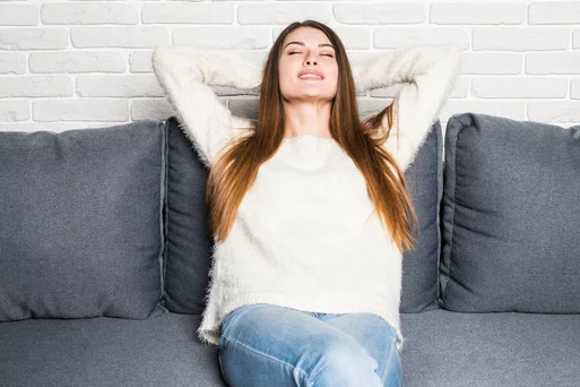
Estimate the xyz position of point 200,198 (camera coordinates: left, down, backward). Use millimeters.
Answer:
(232, 13, -1828)

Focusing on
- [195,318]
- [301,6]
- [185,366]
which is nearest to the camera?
[185,366]

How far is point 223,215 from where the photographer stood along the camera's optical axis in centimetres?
167

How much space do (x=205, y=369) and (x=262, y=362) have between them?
0.20 metres

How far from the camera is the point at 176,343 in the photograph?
5.37ft

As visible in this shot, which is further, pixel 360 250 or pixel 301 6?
pixel 301 6

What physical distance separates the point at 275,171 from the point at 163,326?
1.57ft

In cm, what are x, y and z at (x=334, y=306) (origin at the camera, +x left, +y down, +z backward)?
(-10, 25, -155)

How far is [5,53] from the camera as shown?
223cm

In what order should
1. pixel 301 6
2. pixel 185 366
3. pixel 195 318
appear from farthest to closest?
pixel 301 6
pixel 195 318
pixel 185 366

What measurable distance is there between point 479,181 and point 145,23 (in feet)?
3.72

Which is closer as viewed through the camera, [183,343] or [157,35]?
[183,343]

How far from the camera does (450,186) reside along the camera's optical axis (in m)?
1.89

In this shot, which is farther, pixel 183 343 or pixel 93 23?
pixel 93 23

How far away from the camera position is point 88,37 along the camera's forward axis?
2.21 m

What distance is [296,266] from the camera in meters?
1.57

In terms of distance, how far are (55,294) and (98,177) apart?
309mm

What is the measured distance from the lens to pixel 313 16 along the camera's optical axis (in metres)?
2.18

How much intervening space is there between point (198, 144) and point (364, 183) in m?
0.44

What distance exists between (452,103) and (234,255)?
972 millimetres

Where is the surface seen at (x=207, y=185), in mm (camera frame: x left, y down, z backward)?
(207, -21, -1763)

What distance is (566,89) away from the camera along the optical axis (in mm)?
2220

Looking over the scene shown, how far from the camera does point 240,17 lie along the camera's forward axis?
2187 millimetres
